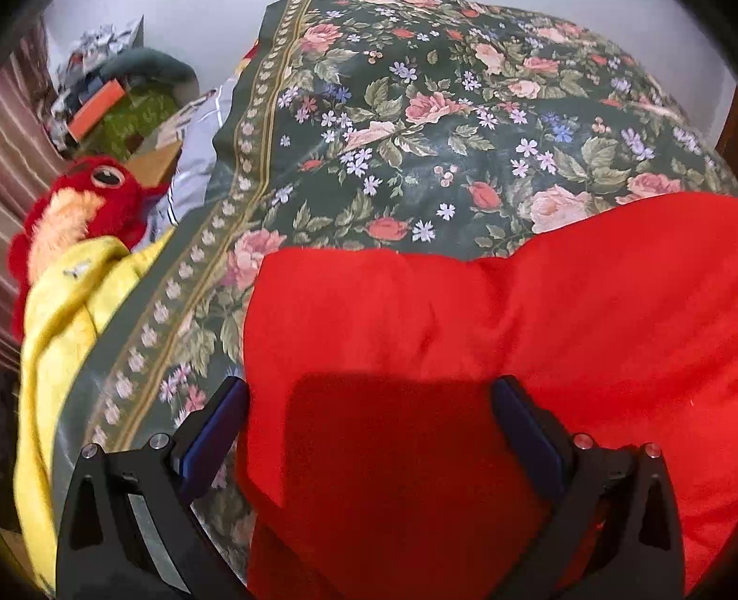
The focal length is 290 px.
Range to the dark floral bedspread near (415,135) (inches)? Round it. Answer in JSON.
Answer: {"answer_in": 7}
Can you tell me which is farther away, the large red garment near (462,352) or point (173,444)? Answer in JSON.
Answer: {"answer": "large red garment near (462,352)"}
depth of point (342,101)
(Unit: inches) Round it. Answer in JSON.
Answer: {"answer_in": 9}
Check whether the distance from the camera to point (328,336) exceeds 2.2 inches. Answer in JSON.
Answer: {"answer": true}
